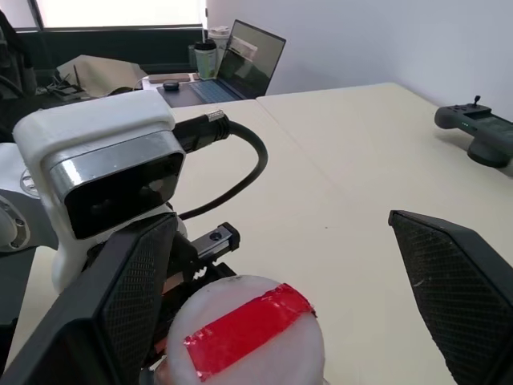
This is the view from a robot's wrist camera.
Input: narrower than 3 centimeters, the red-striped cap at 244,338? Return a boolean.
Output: true
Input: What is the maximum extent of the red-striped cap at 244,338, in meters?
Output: Probably 0.037 meters.
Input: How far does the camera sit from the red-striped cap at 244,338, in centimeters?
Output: The camera is 8.8 centimeters from the red-striped cap at 244,338.
